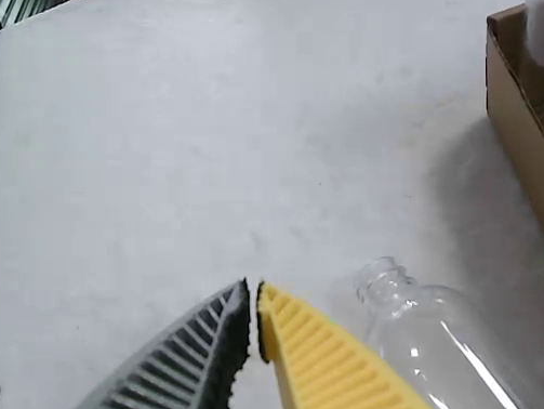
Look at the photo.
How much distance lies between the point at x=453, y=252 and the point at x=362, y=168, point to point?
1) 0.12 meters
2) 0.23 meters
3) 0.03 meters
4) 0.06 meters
4) 0.06 meters

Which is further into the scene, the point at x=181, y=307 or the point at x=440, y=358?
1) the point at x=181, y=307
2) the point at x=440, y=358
1) the point at x=181, y=307

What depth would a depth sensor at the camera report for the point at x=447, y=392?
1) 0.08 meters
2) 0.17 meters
2) 0.17 meters

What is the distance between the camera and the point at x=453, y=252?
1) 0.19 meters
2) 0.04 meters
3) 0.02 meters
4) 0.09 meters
1) 0.19 meters

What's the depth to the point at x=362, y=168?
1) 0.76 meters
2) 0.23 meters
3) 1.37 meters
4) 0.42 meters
2) 0.23 meters

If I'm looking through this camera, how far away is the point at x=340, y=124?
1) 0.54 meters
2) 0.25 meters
2) 0.25 meters

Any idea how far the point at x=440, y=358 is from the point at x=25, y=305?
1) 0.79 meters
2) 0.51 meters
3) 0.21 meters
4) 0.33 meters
3) 0.21 meters

